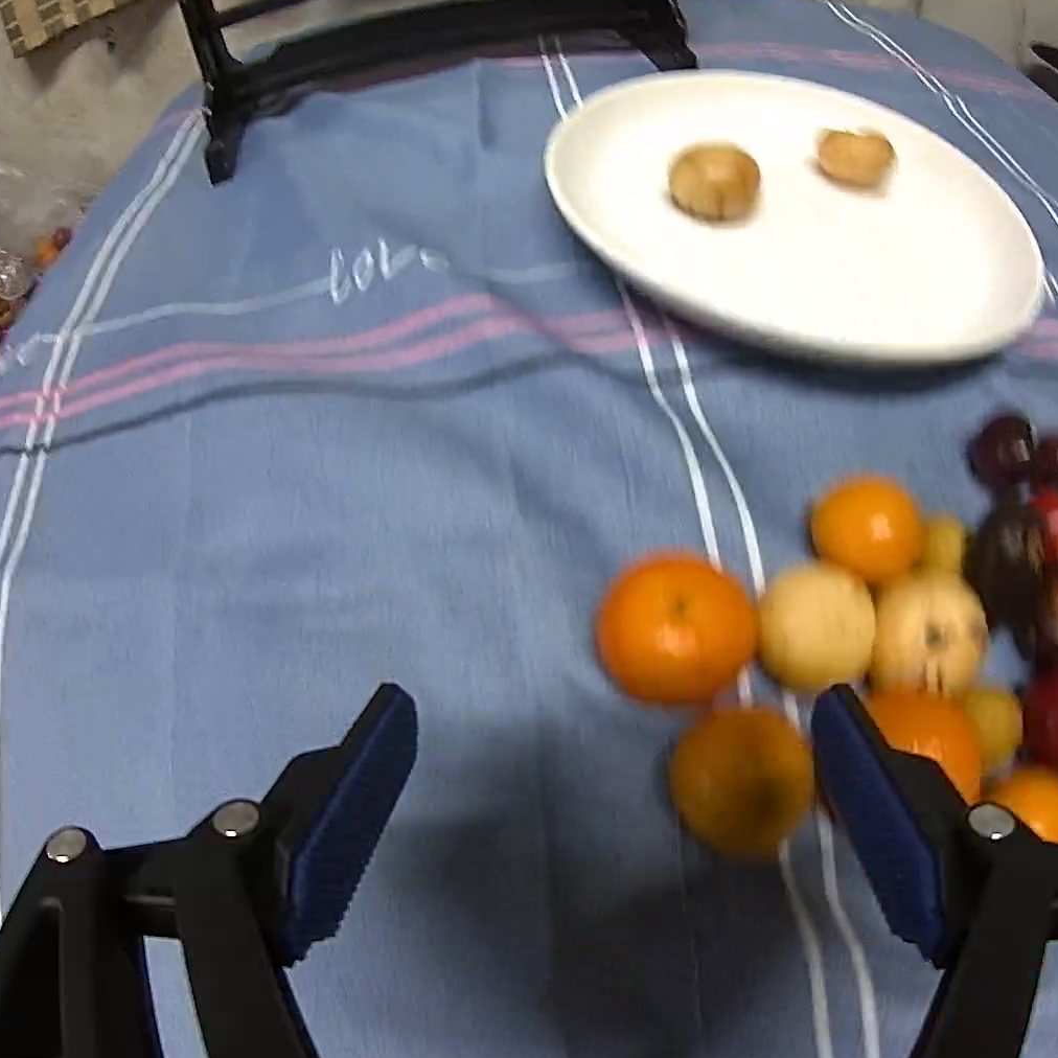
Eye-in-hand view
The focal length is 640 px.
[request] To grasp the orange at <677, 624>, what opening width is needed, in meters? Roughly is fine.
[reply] 0.04 meters or so.
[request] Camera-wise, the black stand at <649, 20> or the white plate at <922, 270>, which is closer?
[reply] The white plate.
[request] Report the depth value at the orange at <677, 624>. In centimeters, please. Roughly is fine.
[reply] Close to 16 centimeters.
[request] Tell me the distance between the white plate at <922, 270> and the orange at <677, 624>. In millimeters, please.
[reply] That's roughly 237 millimeters.
